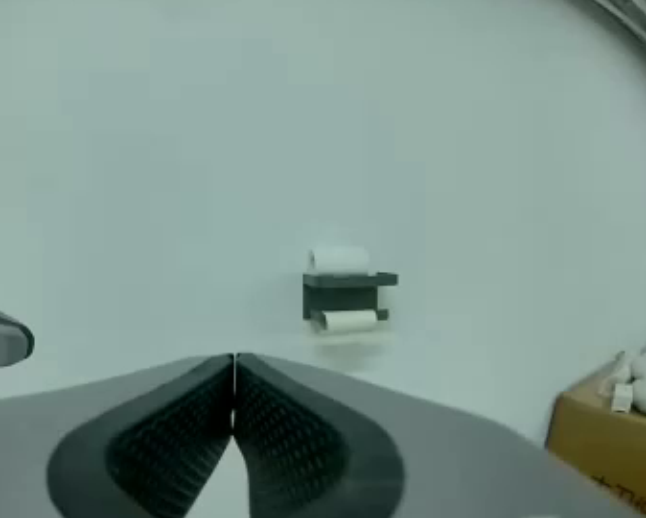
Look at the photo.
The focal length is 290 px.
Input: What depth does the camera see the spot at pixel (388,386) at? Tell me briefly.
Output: 27.2 inches from the camera.
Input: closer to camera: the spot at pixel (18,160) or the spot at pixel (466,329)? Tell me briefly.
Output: The spot at pixel (18,160) sits closer.
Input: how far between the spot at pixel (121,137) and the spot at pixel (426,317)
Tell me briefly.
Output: Best guess: 32.0 inches.
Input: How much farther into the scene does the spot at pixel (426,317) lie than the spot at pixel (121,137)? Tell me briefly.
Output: Roughly 9.4 inches farther from the camera.
